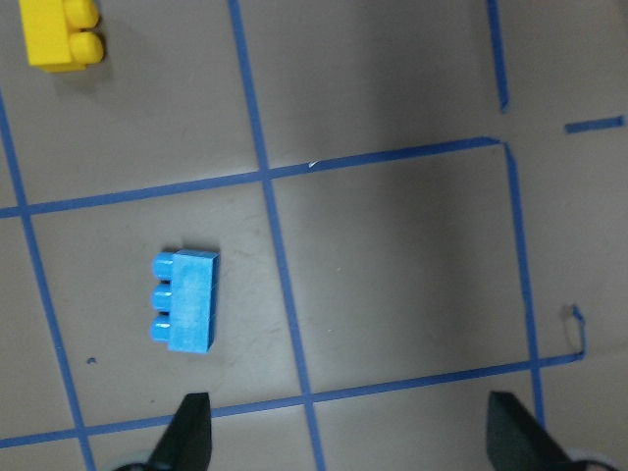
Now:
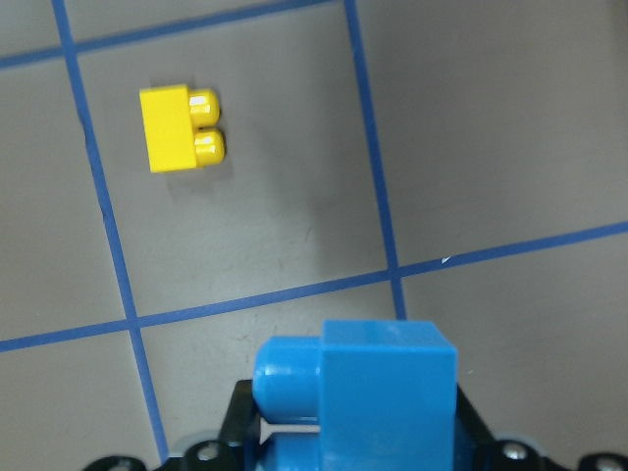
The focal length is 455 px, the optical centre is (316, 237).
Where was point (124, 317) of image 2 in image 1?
[15, 204]
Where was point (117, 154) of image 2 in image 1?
[8, 53]
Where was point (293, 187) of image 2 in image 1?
[170, 90]
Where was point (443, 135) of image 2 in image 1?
[308, 46]
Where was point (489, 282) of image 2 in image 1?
[351, 186]
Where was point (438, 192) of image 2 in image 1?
[304, 100]
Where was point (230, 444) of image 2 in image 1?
on the gripper
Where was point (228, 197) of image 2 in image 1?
[110, 97]
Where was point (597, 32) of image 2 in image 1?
out of view
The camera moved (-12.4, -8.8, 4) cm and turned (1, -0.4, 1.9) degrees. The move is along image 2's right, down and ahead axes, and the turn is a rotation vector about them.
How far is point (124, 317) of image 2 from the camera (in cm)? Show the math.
In image 1: (15, 204)
Lens distortion: small
Corrected for the turn = (15, 204) rotated by (-1, 0.4, -1.9) degrees = (19, 222)
Parallax in x = 19 − 124 = -105 px
Pixels from centre = 19 − 316 = -297 px
Depth = (focal length × move right − pixels from centre × move ahead) ÷ parallax = (455 × (-12.4) − (-297) × 4) ÷ (-105) = (-5642 − (-1188)) ÷ (-105) = -4454 ÷ (-105) = 42.4 cm
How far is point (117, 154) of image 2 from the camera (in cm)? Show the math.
In image 1: (8, 53)
Lens distortion: small
Corrected for the turn = (8, 53) rotated by (-1, 0.4, -1.9) degrees = (9, 73)
Parallax in x = 9 − 117 = -108 px
Pixels from centre = 9 − 316 = -307 px
Depth = (focal length × move right − pixels from centre × move ahead) ÷ parallax = (455 × (-12.4) − (-307) × 4) ÷ (-108) = (-5642 − (-1228)) ÷ (-108) = -4414 ÷ (-108) = 40.9 cm
